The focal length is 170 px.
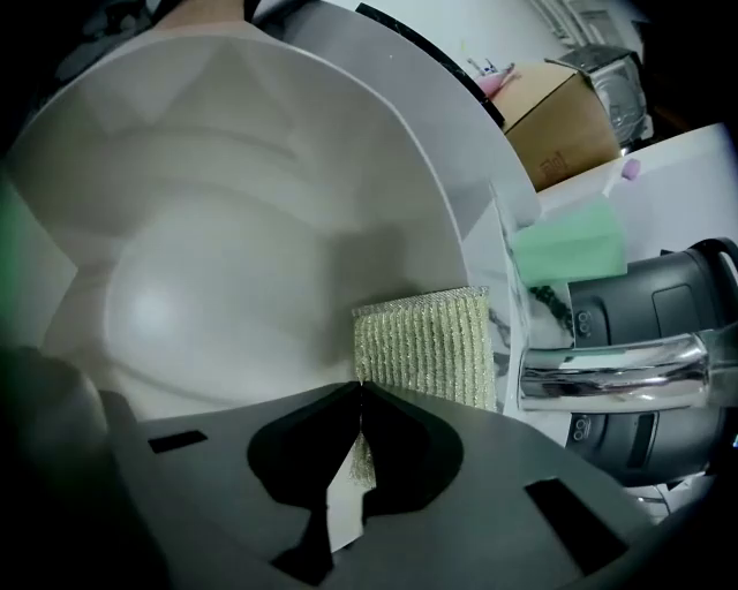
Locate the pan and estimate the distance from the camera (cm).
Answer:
[230,229], 10.4 cm

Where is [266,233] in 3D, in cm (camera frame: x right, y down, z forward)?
(-7.3, -4.6, 11.4)

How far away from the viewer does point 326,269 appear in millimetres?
132

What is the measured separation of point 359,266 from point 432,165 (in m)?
0.153

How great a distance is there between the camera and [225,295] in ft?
0.360

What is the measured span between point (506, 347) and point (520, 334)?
1.26 inches

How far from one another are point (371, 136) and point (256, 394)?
0.626 feet

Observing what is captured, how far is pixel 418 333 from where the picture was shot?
11.5cm

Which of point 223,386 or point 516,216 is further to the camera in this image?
point 516,216

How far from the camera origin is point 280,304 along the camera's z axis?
129 millimetres

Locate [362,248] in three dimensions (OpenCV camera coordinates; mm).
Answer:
(-2, -35, 126)

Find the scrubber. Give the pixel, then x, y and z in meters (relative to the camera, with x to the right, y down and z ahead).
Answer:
[427,341], at (0.041, 0.031, 0.112)

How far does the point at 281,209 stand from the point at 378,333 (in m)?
0.113

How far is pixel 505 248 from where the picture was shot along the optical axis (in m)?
0.116

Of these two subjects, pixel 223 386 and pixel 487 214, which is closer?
pixel 223 386

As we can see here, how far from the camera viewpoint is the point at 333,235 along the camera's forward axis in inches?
4.86

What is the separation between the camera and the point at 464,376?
0.100 m

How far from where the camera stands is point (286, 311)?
131 millimetres

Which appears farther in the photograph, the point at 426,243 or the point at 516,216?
the point at 516,216
